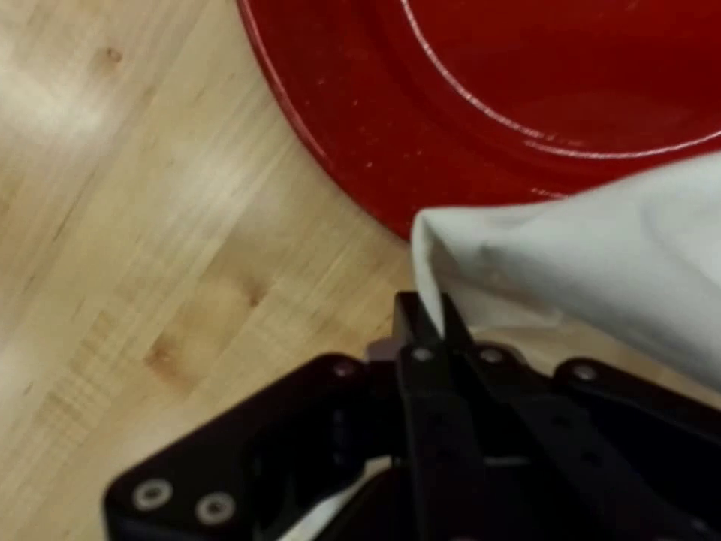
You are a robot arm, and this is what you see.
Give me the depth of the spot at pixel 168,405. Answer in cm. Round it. about 25 centimeters
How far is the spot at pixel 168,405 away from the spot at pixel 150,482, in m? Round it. about 0.17 meters
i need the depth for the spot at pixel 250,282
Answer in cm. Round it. about 23 centimeters
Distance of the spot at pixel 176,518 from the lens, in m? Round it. about 0.08 meters
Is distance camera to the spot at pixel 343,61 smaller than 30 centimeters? yes
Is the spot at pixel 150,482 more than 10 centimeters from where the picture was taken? no
